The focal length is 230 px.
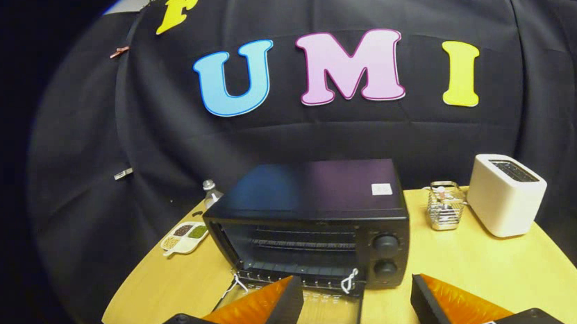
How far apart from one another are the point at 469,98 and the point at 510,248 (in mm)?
660

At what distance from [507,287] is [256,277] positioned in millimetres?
479

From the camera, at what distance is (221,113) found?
33.65 inches

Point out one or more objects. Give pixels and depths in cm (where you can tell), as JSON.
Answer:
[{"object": "divided dish", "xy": [185, 236], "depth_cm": 61.2}, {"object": "wire basket", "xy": [445, 207]}]

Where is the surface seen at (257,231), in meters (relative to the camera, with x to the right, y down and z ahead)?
(-0.074, 0.171, 0.481)

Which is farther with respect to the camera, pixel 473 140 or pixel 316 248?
pixel 473 140

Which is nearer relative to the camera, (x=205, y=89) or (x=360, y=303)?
(x=360, y=303)

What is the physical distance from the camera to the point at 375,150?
787mm

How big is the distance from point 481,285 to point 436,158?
62.6cm

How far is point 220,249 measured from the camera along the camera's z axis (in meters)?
0.392

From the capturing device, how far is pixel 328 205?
319 mm

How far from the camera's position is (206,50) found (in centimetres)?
78.2

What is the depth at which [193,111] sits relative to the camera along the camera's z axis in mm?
871

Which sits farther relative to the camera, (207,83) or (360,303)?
(207,83)

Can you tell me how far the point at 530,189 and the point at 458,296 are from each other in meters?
0.429

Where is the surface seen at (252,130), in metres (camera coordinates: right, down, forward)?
(-0.142, -0.140, 0.860)

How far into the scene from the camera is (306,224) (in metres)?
0.301

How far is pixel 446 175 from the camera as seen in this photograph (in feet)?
2.471
